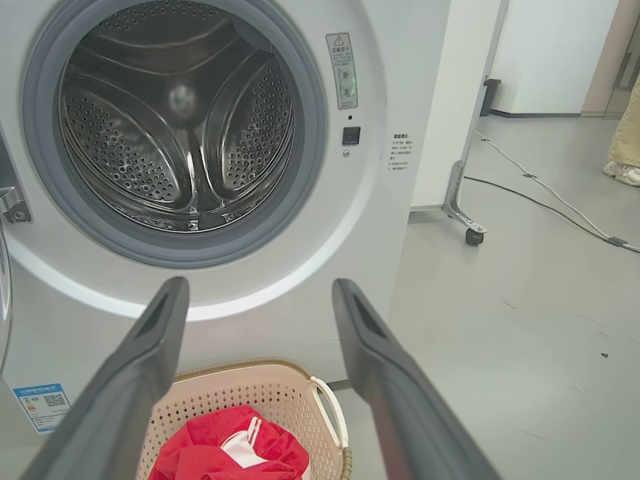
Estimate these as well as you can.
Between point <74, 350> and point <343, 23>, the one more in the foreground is point <343, 23>.
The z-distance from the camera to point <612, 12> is 3.134 m.
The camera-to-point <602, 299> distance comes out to 1.012 m.
